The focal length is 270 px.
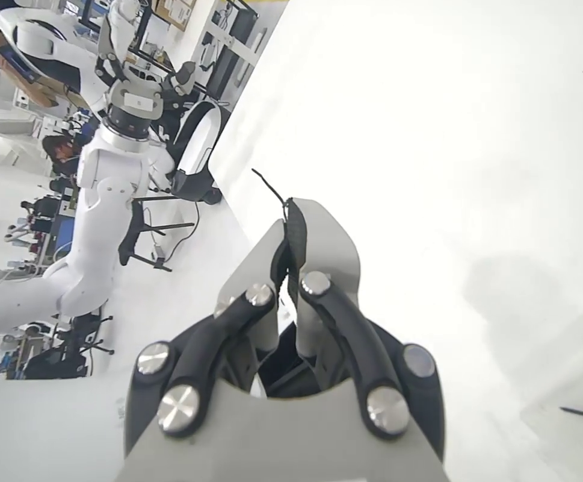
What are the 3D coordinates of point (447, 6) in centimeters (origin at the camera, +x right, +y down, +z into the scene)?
(17.2, -25.8, 26.2)

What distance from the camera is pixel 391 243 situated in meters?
0.288

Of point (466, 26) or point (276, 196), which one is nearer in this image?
point (466, 26)

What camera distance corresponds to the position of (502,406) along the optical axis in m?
0.202

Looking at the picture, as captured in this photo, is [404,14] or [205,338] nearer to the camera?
[205,338]

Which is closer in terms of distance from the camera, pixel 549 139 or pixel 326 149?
pixel 549 139

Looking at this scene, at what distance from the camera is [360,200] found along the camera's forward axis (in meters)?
0.327

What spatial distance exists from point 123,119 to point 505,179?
520 mm

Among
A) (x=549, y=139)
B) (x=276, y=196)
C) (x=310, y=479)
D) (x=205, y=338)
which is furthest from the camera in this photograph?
(x=276, y=196)

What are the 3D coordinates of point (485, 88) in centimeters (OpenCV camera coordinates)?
(18.4, -14.4, 22.8)

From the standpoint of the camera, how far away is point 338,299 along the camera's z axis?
0.267 ft

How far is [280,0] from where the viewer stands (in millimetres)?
1851

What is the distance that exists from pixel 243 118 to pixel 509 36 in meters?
0.495

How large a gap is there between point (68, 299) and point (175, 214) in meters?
2.039

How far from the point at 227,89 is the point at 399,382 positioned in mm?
2459

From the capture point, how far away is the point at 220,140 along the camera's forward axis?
2.222ft

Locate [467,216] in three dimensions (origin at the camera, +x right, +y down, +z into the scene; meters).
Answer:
(0.161, -0.023, 0.232)

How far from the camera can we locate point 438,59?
26.5cm

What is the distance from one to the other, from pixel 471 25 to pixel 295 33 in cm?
34.1

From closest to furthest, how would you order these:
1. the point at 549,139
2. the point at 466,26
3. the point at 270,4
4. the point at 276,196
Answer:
the point at 549,139 → the point at 466,26 → the point at 276,196 → the point at 270,4

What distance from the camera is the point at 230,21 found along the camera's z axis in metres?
2.034

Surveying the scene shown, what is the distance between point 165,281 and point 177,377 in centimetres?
260.2

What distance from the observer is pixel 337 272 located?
0.096m
